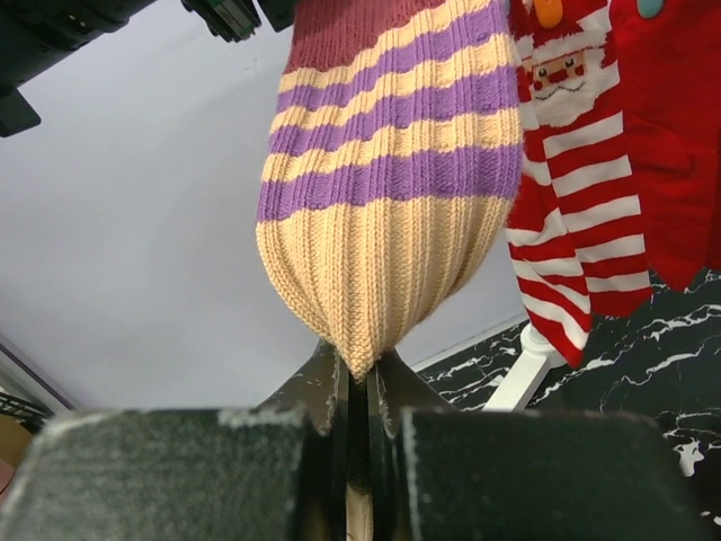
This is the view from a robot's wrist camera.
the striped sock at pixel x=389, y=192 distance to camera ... 9.4 cm
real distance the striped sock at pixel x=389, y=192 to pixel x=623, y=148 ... 28.7 cm
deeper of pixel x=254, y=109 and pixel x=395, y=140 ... pixel x=254, y=109
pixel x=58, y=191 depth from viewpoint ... 49.2 cm
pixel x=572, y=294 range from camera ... 31.6 cm
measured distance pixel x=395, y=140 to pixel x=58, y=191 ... 53.1 cm
